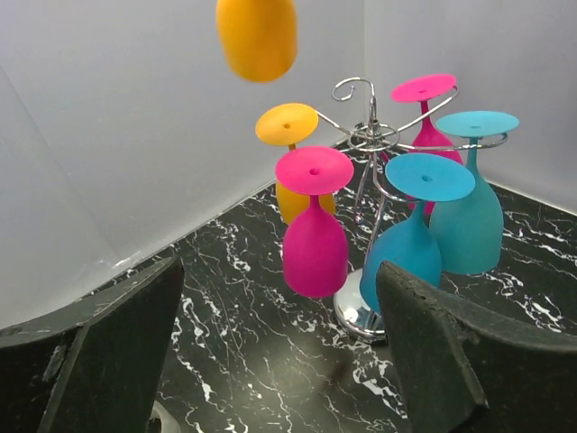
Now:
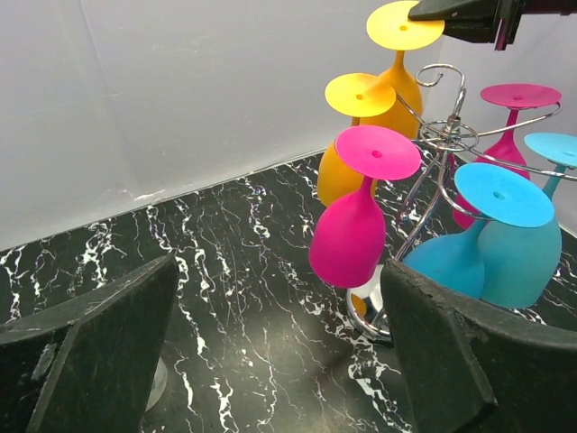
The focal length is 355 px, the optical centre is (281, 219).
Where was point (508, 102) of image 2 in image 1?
[415, 96]
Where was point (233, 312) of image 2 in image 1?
[232, 350]
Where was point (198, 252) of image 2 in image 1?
[186, 301]
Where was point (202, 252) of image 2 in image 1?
[189, 300]
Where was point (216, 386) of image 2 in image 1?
[231, 427]
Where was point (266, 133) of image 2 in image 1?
[225, 174]
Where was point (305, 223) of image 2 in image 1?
[280, 248]
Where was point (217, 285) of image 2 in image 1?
[211, 328]
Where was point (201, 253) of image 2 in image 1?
[188, 301]
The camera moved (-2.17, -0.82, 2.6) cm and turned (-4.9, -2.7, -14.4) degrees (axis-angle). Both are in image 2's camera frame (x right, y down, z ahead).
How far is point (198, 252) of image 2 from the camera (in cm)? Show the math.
Match in image 1: (186, 301)
Lens distortion: small
Without the rotation = (186, 301) rotated by (4.9, 2.7, 14.4) degrees = (192, 246)
Parallax in x = 192 - 198 = -6 px, too small to triangulate
Depth ≈ 66.8 cm
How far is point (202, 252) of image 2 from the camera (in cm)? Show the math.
Match in image 1: (189, 300)
Lens distortion: small
Without the rotation = (189, 300) rotated by (4.9, 2.7, 14.4) degrees = (195, 246)
Parallax in x = 195 - 202 = -7 px, too small to triangulate
Depth ≈ 66.8 cm
